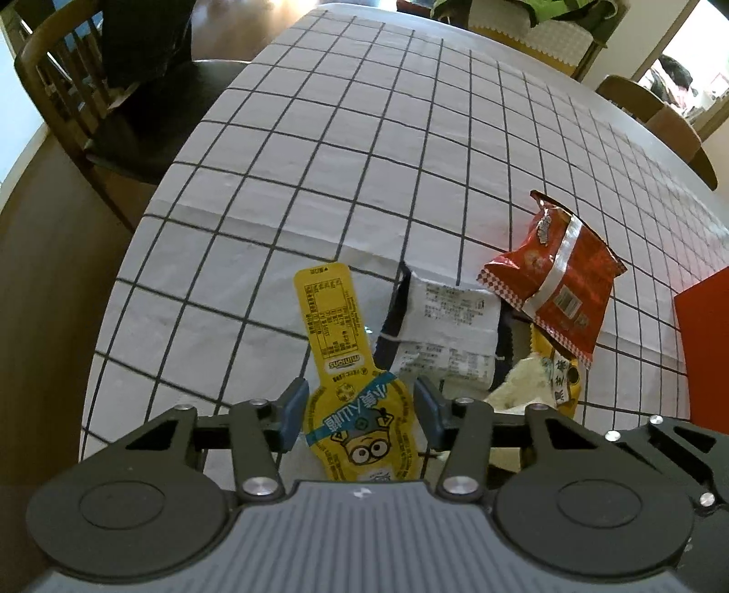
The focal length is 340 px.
Looking through the camera, the yellow pouch near [351, 410] is about 0.142 m away.
The distance from the yellow pouch near [351, 410] to the snack packets near [551, 273] is 0.152 m.
In this image, the depth of the table near [318, 136] is roughly 0.239 m.
Relative to the camera, the snack packets near [551, 273] sit at a depth of 0.195 m.
Straight-line distance, the table near [318, 136] to point [127, 137]: 0.636 m.
The camera depth at point [408, 66] is 0.294 m.
From the lens, point [417, 99] is about 0.274 m away.
Between point [290, 332] and point [127, 137], the one closer to the camera is point [290, 332].
